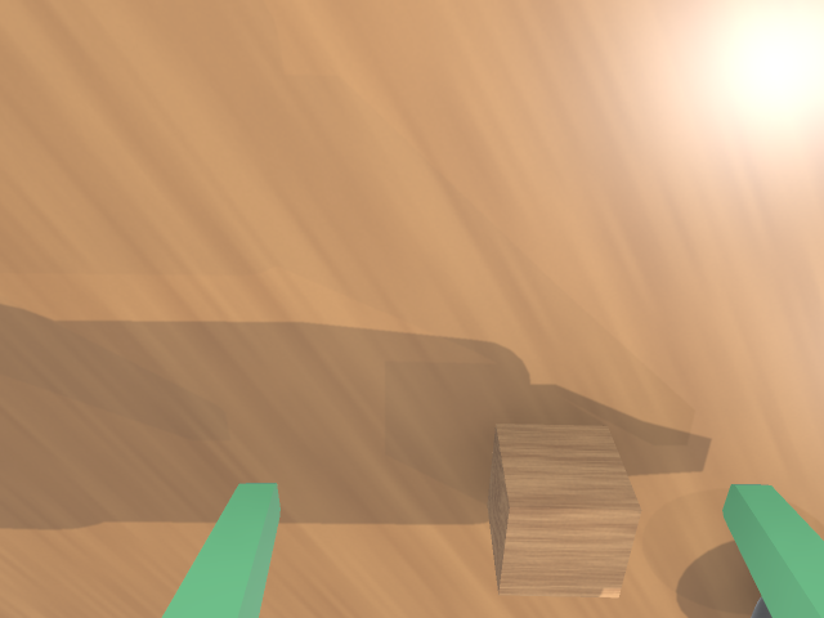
Wrist camera view: which way, up or down, to aim the gripper at the spot at pixel (169,142)? Answer: Up
left or right of the gripper, the spot at pixel (219,323)? Answer: Left
What is the projected distance from the fingertips to the spot at pixel (219,323) along the approach direction? A rough figure will do. Answer: 14 mm
The block located at (560,511): nearer than 39 mm to the end effector's fingertips? Return a boolean. Answer: True
Need the vertical delta between the gripper's pointing axis and the spot at pixel (265,610) in gripper coordinates. A rough figure will do. Answer: Down by 58 mm
How far do I need to slide sideways to line up with the spot at pixel (265,610)? A rough figure will do. Answer: Left by 61 mm
Which side of the fingers is the spot at pixel (169,142) on, and how far over? A rough figure will do. Answer: Left by 65 mm
What's the along-axis gap between the gripper tips and the spot at pixel (169,142)? A rough figure will do. Answer: 15 mm
